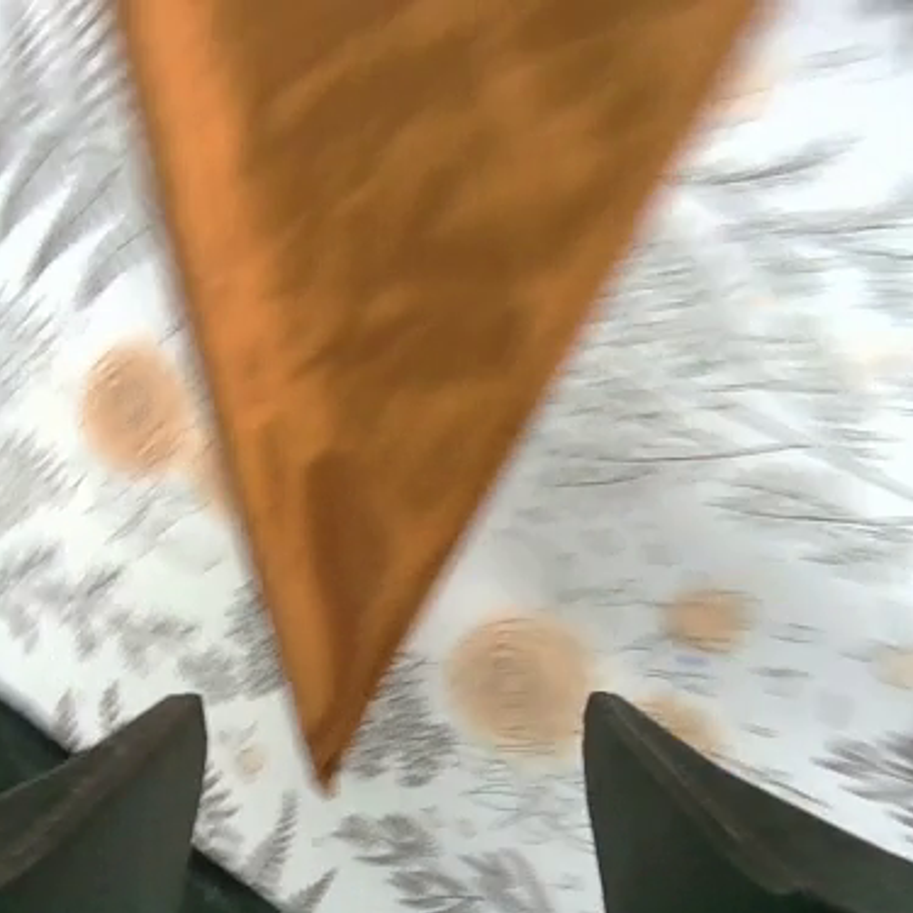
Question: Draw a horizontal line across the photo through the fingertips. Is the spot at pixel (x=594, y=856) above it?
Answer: No.

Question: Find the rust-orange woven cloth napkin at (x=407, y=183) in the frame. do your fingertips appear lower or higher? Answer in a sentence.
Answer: The fingertips are lower in the frame.

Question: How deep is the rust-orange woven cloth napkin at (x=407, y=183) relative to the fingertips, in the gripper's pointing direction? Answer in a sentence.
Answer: The axial distance from the jaws to the rust-orange woven cloth napkin at (x=407, y=183) is 16.9 cm.

